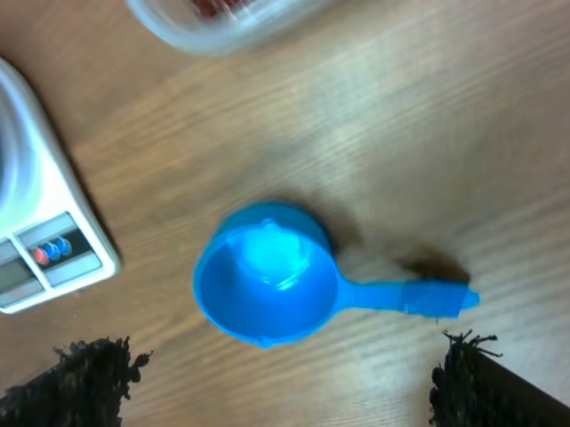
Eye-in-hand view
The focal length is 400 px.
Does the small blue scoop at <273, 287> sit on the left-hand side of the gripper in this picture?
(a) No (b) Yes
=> (b) Yes
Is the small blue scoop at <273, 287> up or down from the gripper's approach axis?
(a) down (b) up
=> (a) down
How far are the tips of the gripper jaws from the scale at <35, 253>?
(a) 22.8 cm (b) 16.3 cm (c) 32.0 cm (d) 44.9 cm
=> (c) 32.0 cm
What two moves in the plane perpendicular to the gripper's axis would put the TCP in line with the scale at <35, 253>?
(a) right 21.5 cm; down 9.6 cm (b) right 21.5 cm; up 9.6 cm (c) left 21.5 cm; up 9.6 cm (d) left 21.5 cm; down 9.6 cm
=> (d) left 21.5 cm; down 9.6 cm
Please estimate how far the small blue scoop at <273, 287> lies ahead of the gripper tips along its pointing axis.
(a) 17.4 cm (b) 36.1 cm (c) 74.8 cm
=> (a) 17.4 cm
